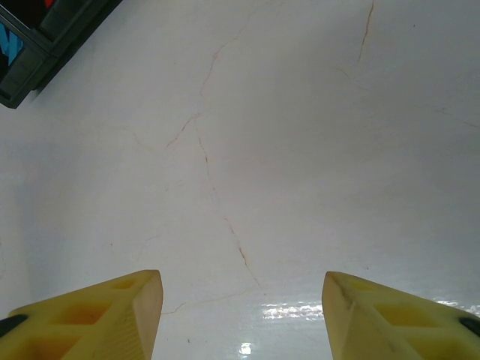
For the fingers to point right at the black container near <54, 31>, the wrist-cam view says move up.
The axial distance from the jaws to the black container near <54, 31> is 0.229 m.
The side of the gripper that the black container near <54, 31> is on is the left.
